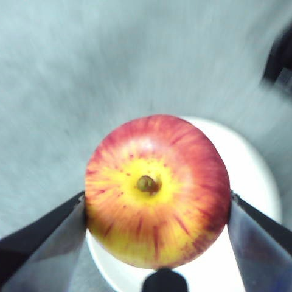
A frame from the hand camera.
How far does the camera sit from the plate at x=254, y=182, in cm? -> 28.8
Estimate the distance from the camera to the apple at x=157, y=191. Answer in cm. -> 11.2
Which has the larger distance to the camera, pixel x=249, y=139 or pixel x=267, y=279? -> pixel x=249, y=139
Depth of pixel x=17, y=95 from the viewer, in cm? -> 41.6
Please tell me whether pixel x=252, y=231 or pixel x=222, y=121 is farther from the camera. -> pixel x=222, y=121
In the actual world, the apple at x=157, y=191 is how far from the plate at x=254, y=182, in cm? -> 20.9
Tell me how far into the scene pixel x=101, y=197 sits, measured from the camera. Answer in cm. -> 11.7
